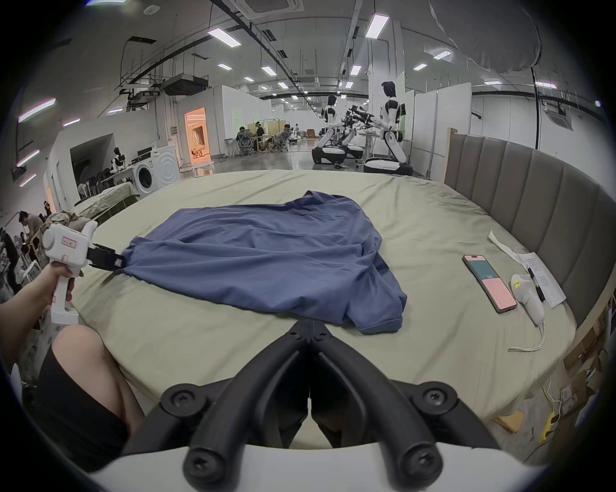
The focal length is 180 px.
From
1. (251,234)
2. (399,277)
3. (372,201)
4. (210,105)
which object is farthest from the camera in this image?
(210,105)

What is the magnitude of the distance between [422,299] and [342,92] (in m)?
8.961

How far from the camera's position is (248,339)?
0.197 m

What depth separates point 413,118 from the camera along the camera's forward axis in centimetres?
295.3

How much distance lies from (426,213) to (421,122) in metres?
3.788

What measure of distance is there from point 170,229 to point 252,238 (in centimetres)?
29.5

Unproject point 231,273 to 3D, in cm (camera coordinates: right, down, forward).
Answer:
(-12.6, 4.5, 28.3)

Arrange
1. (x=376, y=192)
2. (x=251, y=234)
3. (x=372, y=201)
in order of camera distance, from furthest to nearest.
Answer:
1. (x=376, y=192)
2. (x=372, y=201)
3. (x=251, y=234)

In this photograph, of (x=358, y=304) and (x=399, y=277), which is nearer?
(x=358, y=304)

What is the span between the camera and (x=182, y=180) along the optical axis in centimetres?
111.0

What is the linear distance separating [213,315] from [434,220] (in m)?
0.598

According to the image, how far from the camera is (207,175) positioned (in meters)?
1.108

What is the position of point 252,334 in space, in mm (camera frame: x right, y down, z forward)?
(-68, 110, 203)

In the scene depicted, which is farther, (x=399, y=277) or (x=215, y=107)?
(x=215, y=107)

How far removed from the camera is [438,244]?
1.184 feet

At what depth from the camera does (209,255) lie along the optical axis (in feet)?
1.086

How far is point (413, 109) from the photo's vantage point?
9.394 feet

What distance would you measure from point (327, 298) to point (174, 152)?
10.981 ft

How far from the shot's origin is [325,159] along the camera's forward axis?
3646 mm

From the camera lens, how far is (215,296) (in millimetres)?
244

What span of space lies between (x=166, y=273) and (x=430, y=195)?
94.6 centimetres

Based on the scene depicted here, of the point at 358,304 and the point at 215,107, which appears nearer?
the point at 358,304

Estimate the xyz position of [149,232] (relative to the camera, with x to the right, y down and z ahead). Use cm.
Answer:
(-50.2, -4.4, 43.6)
